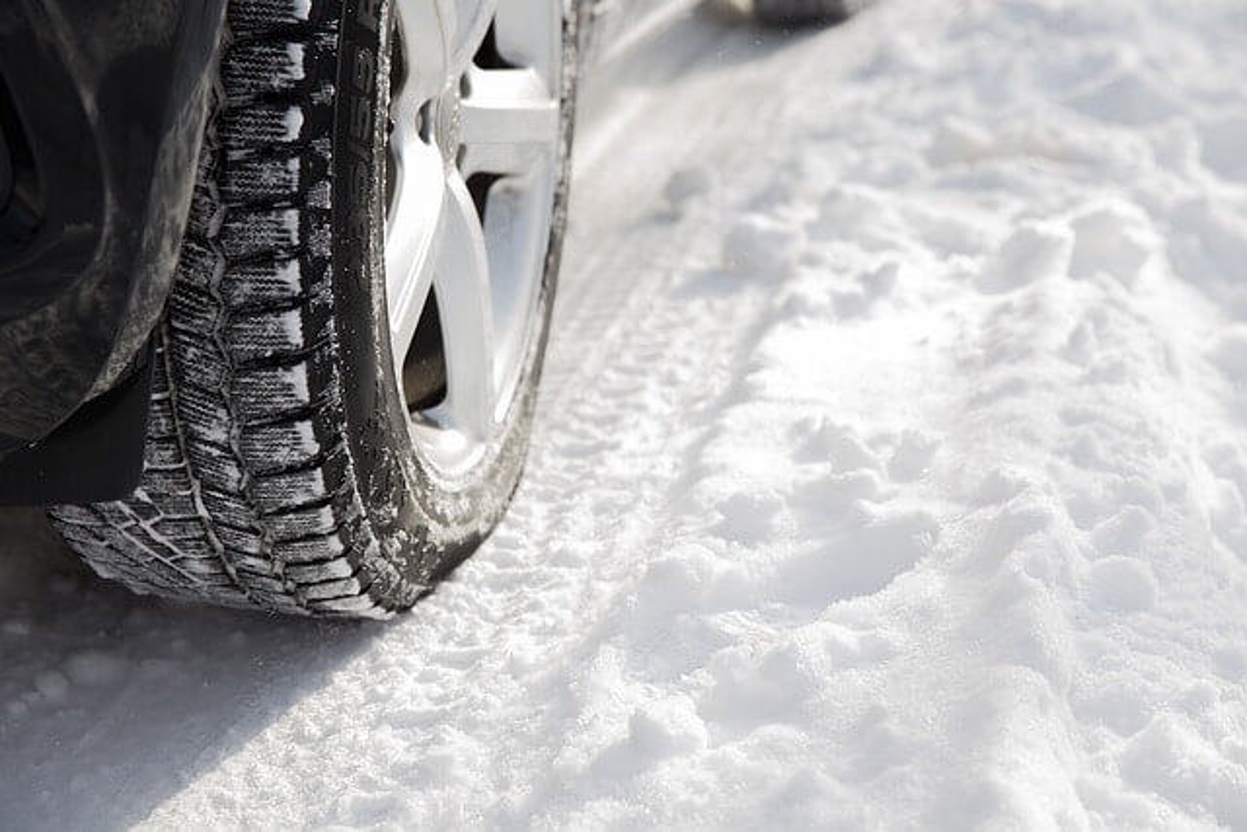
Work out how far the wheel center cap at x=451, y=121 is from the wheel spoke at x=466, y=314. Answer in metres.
about 0.150 metres
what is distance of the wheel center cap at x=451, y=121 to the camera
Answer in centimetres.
about 149.3 centimetres
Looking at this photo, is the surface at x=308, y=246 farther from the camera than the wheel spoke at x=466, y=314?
no
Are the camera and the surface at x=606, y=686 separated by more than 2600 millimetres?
no
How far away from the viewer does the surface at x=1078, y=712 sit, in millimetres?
about 1352 millimetres
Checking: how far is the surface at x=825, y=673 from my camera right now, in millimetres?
about 1388 millimetres
